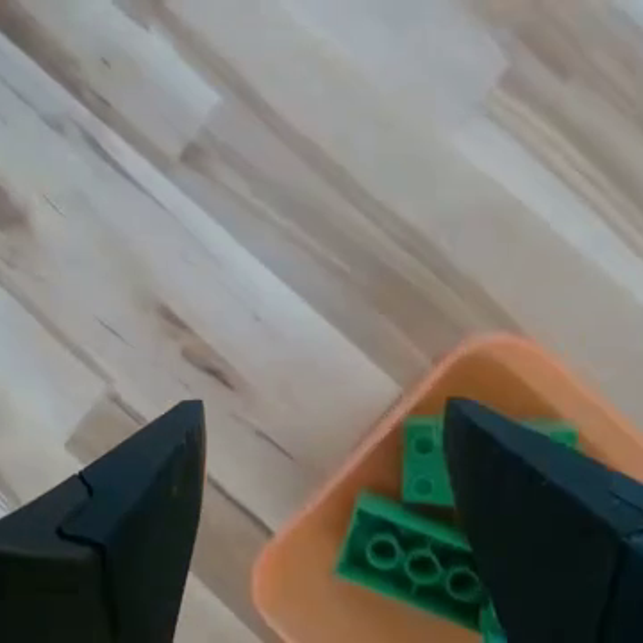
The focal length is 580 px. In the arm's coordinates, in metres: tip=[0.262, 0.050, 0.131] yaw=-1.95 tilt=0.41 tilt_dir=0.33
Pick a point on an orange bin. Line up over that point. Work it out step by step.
Orange bin: at (313, 568)
Where the gripper would land: (391, 349)
Offset right in the image ≈ -0.033 m
Offset up in the image ≈ -0.099 m
Image right, in the arm's axes = (cos(yaw), sin(yaw)) = (cos(-1.95), sin(-1.95)) = (-0.370, -0.929)
Image up, in the arm's axes = (-sin(yaw), cos(yaw)) = (0.929, -0.370)
Move = offset right × image right + offset up × image up = -0.033 × (-0.370, -0.929) + (-0.099) × (0.929, -0.370) = (-0.080, 0.067) m
Goal = tip + move = (0.262, 0.050) + (-0.080, 0.067) = (0.182, 0.117) m
Length of the move = √((-0.080)² + 0.067²) = 0.104 m
Lined up before moving (within 0.02 m)? 0.104 ≥ 0.02, so no
